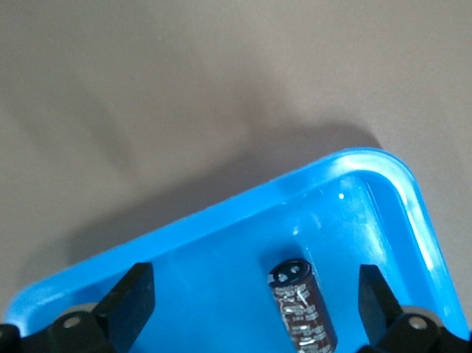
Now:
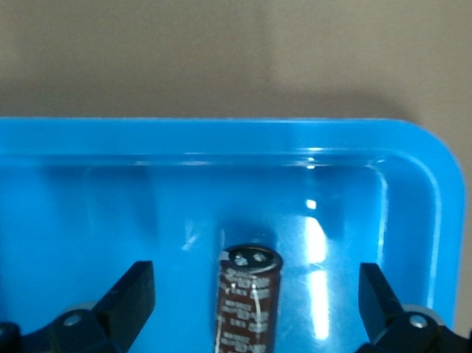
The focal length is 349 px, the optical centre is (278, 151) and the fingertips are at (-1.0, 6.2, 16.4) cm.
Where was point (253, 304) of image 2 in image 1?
[302, 303]
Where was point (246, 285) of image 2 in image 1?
[291, 294]
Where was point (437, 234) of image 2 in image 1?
[412, 223]
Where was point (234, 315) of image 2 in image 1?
[293, 315]
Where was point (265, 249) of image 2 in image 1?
[295, 260]
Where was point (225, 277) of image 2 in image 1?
[276, 293]
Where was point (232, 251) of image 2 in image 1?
[275, 272]
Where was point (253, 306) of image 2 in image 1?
[303, 305]
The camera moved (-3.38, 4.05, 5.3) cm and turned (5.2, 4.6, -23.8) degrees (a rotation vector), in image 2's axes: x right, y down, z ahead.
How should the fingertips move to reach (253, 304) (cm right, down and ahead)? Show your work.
In image 1: (302, 303)
Lens distortion: small
With the camera's turn undone = (302, 303) rotated by (-5.2, -4.6, 23.8) degrees = (202, 333)
Parallax in x = 202 - 253 = -51 px
Pixels from centre = 202 - 278 = -76 px
Depth = (focal length · move right - pixels from centre · move ahead) / parallax = (349 · (-3.38) - (-76) · 5.3) / (-51) = (-1179.62 - (-402.8)) / (-51) = -776.82 / (-51) = 15.2 cm
Right of the camera = (x - centre x) · depth / focal length = (253 - 278) · 15.2 / 349 = -1.1 cm
Down from the camera = (y - centre y) · depth / focal length = (304 - 151) · 15.2 / 349 = 6.7 cm
From the fingertips = (right, down, depth) - fingertips = (-1.1, 6.7, 15.2) - (-1.0, 6.2, 16.4) = (-0.1, 0.5, -1.2) cm
Between the fingers? yes
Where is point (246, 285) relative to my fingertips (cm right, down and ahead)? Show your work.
In image 1: (291, 294)
Lens distortion: small
With the camera's turn undone = (291, 294) rotated by (-5.2, -4.6, 23.8) degrees = (195, 320)
Parallax in x = 195 - 246 = -51 px
Pixels from centre = 195 - 278 = -83 px
Depth = (focal length · move right - pixels from centre · move ahead) / parallax = (349 · (-3.38) - (-83) · 5.3) / (-51) = (-1179.62 - (-439.9)) / (-51) = -739.72 / (-51) = 14.5 cm
Right of the camera = (x - centre x) · depth / focal length = (246 - 278) · 14.5 / 349 = -1.3 cm
Down from the camera = (y - centre y) · depth / focal length = (285 - 151) · 14.5 / 349 = 5.6 cm
From the fingertips = (right, down, depth) - fingertips = (-1.3, 5.6, 14.5) - (-1.0, 6.2, 16.4) = (-0.3, -0.6, -1.9) cm
Between the fingers? yes
